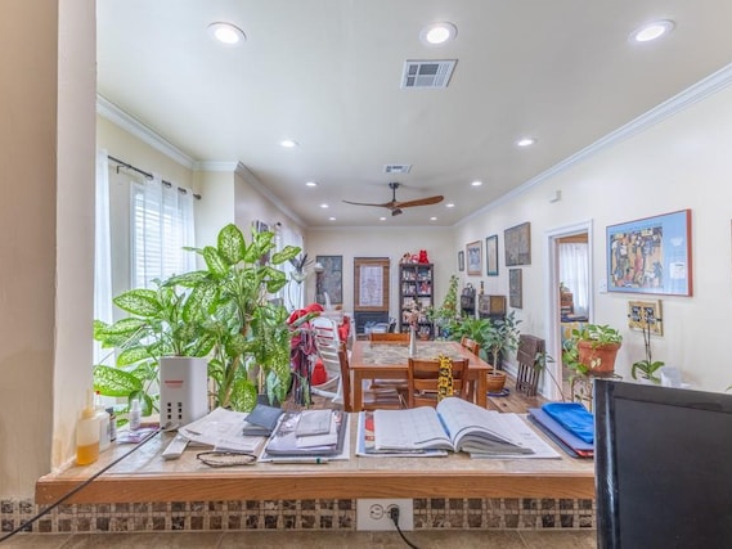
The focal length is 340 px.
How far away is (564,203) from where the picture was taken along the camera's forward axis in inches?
137

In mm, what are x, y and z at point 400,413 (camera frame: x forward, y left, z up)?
(1181, -120, -479)

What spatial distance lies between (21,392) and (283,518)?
74 centimetres

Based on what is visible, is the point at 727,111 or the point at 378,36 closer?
the point at 378,36

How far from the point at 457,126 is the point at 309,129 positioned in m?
1.10

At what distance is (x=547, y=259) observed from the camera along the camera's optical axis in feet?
12.6

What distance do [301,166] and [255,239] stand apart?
201 cm

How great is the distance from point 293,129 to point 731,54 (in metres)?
2.53

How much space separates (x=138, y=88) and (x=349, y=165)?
1.82 metres

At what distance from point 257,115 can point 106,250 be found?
1.31m

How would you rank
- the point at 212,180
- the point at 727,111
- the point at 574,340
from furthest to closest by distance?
the point at 212,180 → the point at 574,340 → the point at 727,111

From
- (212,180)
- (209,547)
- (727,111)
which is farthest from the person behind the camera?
(212,180)

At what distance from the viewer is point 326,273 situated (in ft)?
25.3

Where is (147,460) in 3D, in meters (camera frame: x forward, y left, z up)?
(0.92, 0.59, -0.50)

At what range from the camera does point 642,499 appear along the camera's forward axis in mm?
525

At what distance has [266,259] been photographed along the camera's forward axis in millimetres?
3916

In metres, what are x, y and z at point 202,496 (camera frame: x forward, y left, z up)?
(0.84, 0.40, -0.54)

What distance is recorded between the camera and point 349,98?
2125 millimetres

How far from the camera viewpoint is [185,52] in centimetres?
169

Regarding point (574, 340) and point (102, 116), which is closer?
point (102, 116)

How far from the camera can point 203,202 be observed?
3321 mm

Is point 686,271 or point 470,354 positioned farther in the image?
point 470,354

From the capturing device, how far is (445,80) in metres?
1.93
